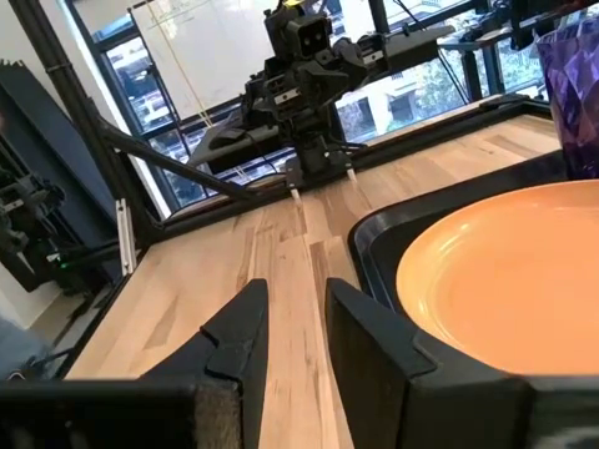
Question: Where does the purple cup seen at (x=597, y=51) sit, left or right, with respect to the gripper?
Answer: right

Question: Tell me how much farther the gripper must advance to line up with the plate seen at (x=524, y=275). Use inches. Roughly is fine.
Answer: 8 inches

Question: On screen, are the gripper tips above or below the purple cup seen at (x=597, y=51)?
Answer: below

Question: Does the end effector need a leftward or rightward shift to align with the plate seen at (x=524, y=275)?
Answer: right

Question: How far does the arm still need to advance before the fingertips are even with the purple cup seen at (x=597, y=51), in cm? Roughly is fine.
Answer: 28 centimeters

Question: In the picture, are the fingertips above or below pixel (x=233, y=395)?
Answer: above

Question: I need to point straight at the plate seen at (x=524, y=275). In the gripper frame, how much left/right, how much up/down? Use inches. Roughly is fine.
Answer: right by 8 inches / down by 4 inches

